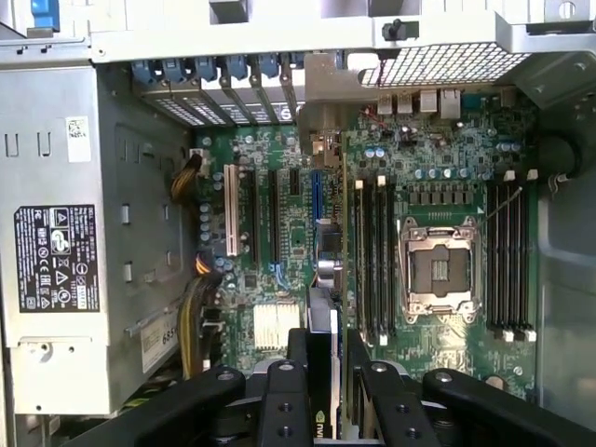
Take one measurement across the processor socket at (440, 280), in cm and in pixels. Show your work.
True size ≈ 8.2 cm
Opposite edges: (440, 227), (440, 314)
Size in the image = 314 − 227 = 87 px
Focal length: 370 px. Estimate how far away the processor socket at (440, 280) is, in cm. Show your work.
Distance = focal length × true size ÷ size in the image = 370 × 8.2 ÷ 87 = 34.9 cm
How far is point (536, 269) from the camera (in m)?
0.342
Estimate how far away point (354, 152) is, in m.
0.346
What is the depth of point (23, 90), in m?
0.211
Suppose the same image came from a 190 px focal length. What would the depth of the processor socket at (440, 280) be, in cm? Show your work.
Distance = focal length × true size ÷ size in the image = 190 × 8.2 ÷ 87 = 17.9 cm
